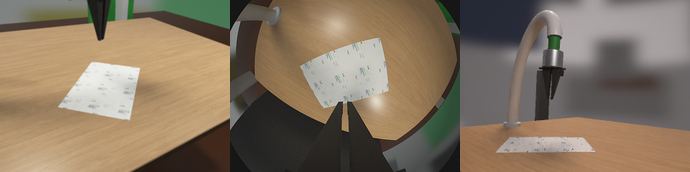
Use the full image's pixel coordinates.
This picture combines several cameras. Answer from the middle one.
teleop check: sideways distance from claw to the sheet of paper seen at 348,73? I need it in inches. 0.5 in right
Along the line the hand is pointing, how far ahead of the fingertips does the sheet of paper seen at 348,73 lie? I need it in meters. 0.155 m
